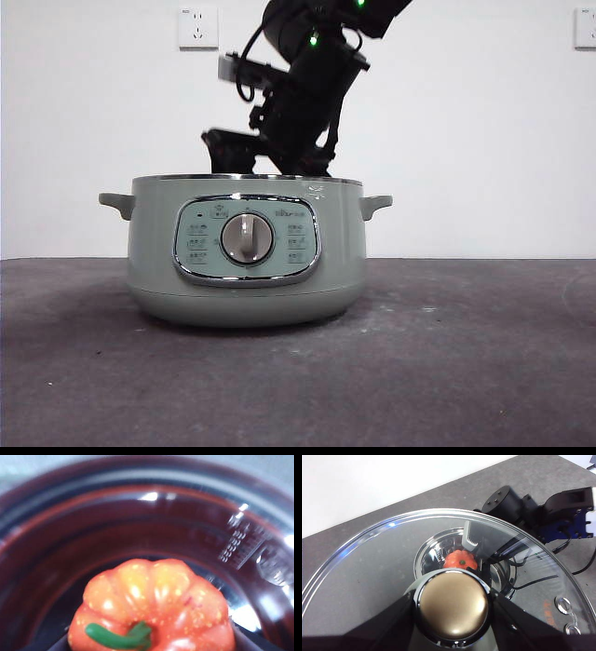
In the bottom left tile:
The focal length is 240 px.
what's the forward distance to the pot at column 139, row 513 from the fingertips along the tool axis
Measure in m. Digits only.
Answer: 0.060
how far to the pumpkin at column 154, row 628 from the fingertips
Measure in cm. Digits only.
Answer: 3.1
